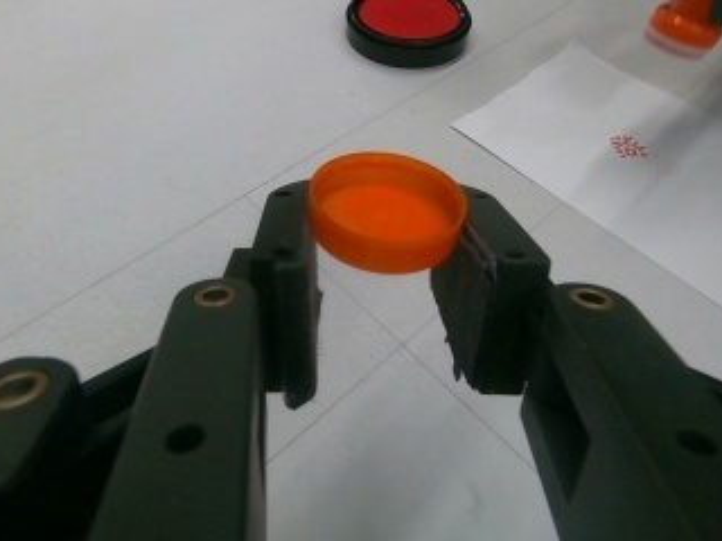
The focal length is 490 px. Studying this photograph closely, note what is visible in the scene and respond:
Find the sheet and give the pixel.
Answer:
(698, 213)

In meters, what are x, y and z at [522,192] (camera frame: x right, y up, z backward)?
(0.069, 0.034, -0.213)

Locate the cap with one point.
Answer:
[386, 210]

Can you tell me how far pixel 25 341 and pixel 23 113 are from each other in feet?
0.42

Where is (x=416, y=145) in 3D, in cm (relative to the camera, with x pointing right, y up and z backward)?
(2.5, 5.8, -22.8)

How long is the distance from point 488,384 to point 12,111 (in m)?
0.25

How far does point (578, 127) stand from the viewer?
9.46 inches

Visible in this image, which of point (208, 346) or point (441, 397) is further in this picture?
point (441, 397)

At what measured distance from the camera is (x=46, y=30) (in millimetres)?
266

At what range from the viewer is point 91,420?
63 millimetres

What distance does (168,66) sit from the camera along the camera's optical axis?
25.3 cm

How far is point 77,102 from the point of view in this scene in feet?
0.76

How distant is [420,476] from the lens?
14.5cm

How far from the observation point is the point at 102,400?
0.07 metres

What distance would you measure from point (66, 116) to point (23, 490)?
23.2cm

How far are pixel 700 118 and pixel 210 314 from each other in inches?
10.79

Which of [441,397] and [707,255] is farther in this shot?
[707,255]

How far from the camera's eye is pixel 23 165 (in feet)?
0.68

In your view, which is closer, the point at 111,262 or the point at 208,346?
the point at 208,346
